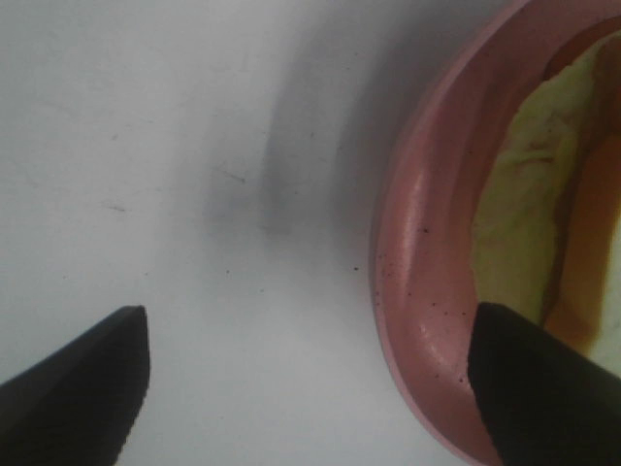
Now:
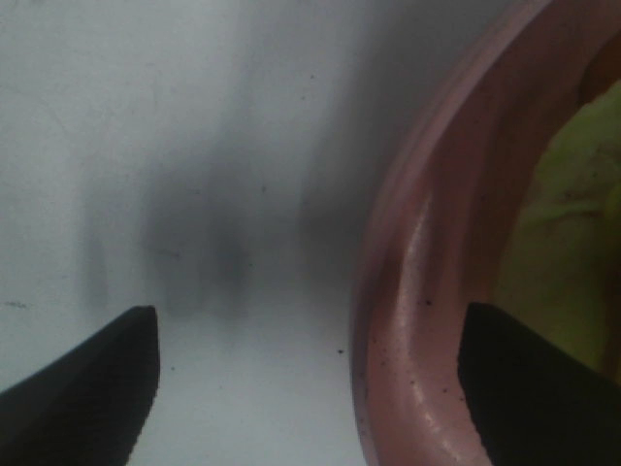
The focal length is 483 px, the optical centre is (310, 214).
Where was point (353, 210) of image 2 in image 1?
[375, 157]
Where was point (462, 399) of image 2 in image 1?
[446, 311]
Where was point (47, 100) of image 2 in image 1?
[167, 53]
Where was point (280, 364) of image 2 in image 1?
[309, 277]
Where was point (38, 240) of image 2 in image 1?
[143, 158]
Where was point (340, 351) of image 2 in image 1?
[355, 268]
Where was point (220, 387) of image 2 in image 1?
[262, 292]
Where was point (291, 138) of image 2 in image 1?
[336, 98]
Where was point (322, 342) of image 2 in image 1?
[343, 261]
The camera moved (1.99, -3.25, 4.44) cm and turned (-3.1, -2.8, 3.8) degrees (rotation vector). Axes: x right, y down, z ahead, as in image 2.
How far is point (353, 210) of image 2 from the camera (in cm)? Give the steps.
Match in image 1: (375, 157)
Lens distortion: small
Corrected for the turn = (375, 157) rotated by (3.1, 2.8, -3.8) degrees = (395, 125)
Parallax in y = 125 - 210 = -85 px
Pixels from centre = 125 - 214 = -89 px
Depth = (focal length * move down - pixels from centre * move ahead) / parallax = (483 * (-3.25) - (-89) * 4.44) / (-85) = (-1569.75 - (-395.16)) / (-85) = -1174.59 / (-85) = 13.8 cm
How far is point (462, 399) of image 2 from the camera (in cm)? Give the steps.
Match in image 1: (446, 311)
Lens distortion: small
Corrected for the turn = (446, 311) rotated by (3.1, 2.8, -3.8) degrees = (476, 275)
Parallax in y = 275 - 399 = -124 px
Pixels from centre = 275 - 214 = 61 px
Depth = (focal length * move down - pixels from centre * move ahead) / parallax = (483 * (-3.25) - 61 * 4.44) / (-124) = (-1569.75 - 270.84) / (-124) = -1840.59 / (-124) = 14.8 cm
